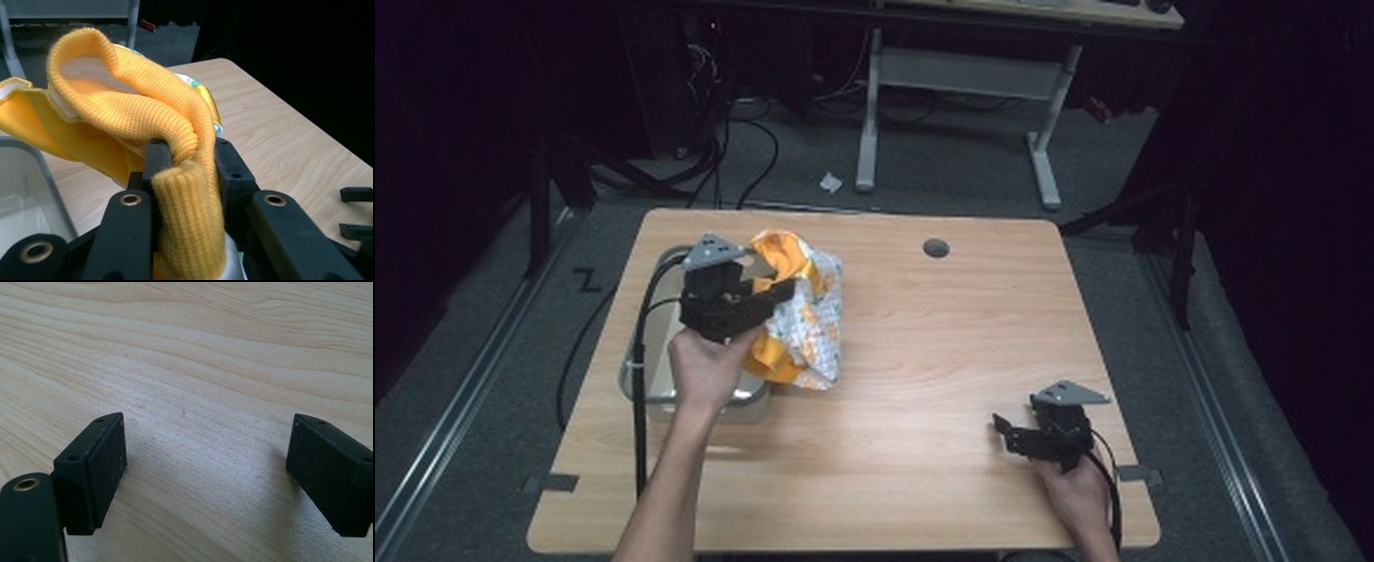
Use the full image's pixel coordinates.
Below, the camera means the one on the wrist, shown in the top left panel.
Query: How much more distant than pixel <41, 269> is the cuff at <146, 106>? In cm, please.
Result: around 5.1 centimetres
Query: How much more distant than pixel <185, 271> is pixel <306, 176>? In cm, please.
Result: around 38.1 centimetres
Query: How much more distant than pixel <256, 222> is pixel <141, 13>? In cm, please.
Result: around 206.3 centimetres
Query: How much more distant than pixel <139, 200> is pixel <193, 17>? In cm, please.
Result: around 236.5 centimetres
